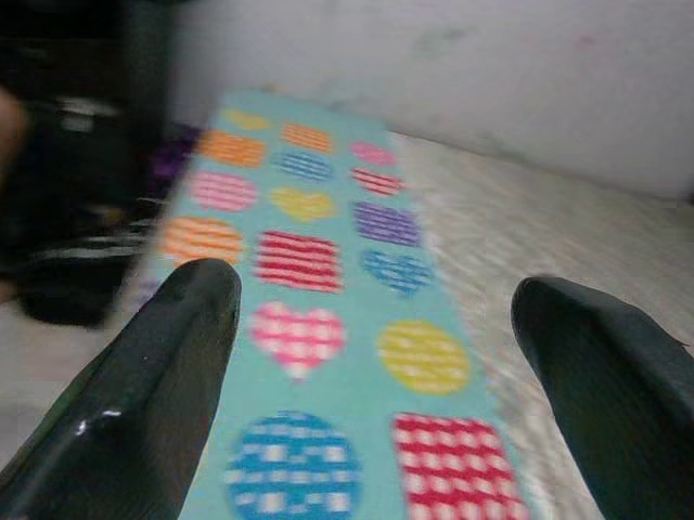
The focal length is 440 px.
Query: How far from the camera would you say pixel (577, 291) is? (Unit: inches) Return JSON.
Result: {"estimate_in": 3.3}
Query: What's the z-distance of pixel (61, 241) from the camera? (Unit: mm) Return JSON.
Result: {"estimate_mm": 938}
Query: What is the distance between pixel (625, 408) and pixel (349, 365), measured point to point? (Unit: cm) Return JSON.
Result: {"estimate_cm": 49.9}
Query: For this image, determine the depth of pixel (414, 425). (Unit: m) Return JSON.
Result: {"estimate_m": 0.505}
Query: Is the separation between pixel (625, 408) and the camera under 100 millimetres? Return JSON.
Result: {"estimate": true}
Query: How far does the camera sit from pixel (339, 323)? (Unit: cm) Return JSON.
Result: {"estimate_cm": 60.7}
